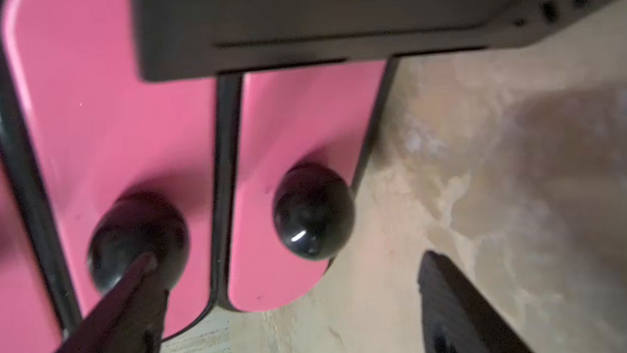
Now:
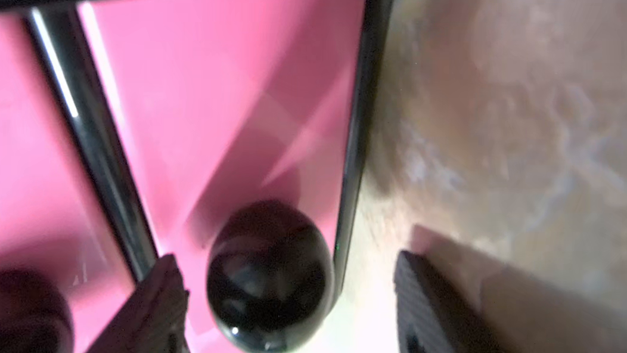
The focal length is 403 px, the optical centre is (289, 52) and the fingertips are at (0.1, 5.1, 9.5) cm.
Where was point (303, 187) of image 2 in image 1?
[331, 157]
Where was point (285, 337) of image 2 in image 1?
[323, 244]
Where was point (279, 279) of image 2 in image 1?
[323, 210]
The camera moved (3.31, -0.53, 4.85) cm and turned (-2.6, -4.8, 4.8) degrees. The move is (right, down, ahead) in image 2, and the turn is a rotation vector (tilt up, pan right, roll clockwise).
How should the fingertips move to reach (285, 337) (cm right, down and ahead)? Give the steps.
In image 1: (323, 244)
Lens distortion: small
Corrected for the turn = (323, 244) rotated by (2.6, 4.8, -4.8) degrees = (371, 219)
Shift in y = 219 - 337 = -118 px
Pixels from centre = 219 - 52 = 167 px
Depth = (focal length × move down - pixels from centre × move ahead) / shift = (403 × (-0.53) - 167 × 4.85) / (-118) = (-213.59 - 809.95) / (-118) = -1023.54 / (-118) = 8.7 cm
Right of the camera ≈ -0.1 cm
Down from the camera ≈ 5.7 cm
From the fingertips = (right, down, depth) - fingertips = (-0.1, 5.7, 8.7) - (0.1, 5.1, 9.5) = (-0.2, 0.6, -0.8) cm
Would closing now pinch that exact spot? yes
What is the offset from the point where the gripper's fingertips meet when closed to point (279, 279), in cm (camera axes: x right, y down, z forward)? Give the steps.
In image 1: (323, 210)
Lens distortion: small
Corrected for the turn = (323, 210) rotated by (2.6, 4.8, -4.8) degrees = (369, 186)
Shift in y = 186 - 279 = -93 px
Pixels from centre = 186 - 52 = 134 px
Depth = (focal length × move down - pixels from centre × move ahead) / shift = (403 × (-0.53) - 134 × 4.85) / (-93) = (-213.59 - 649.9) / (-93) = -863.49 / (-93) = 9.3 cm
Right of the camera ≈ -0.2 cm
Down from the camera ≈ 4.9 cm
From the fingertips = (right, down, depth) - fingertips = (-0.2, 4.9, 9.3) - (0.1, 5.1, 9.5) = (-0.3, -0.2, -0.2) cm
Would closing now pinch that exact spot? yes
